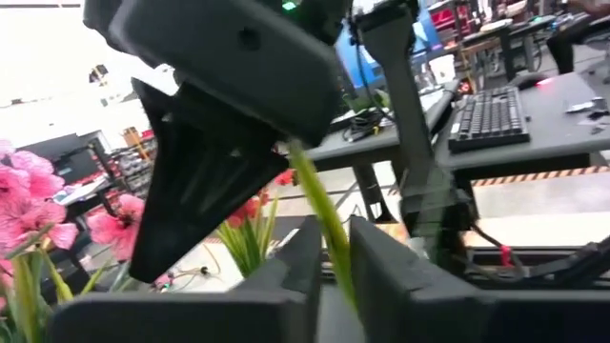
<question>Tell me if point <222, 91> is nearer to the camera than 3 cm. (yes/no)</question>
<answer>no</answer>
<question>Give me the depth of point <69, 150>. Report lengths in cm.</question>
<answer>approx. 272.0 cm</answer>
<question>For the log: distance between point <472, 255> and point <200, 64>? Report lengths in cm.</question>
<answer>approx. 48.3 cm</answer>
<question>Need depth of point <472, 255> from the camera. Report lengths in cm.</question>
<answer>approx. 45.1 cm</answer>
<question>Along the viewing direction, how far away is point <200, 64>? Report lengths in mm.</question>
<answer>approx. 78 mm</answer>
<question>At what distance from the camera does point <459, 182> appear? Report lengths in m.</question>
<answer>approx. 0.671 m</answer>
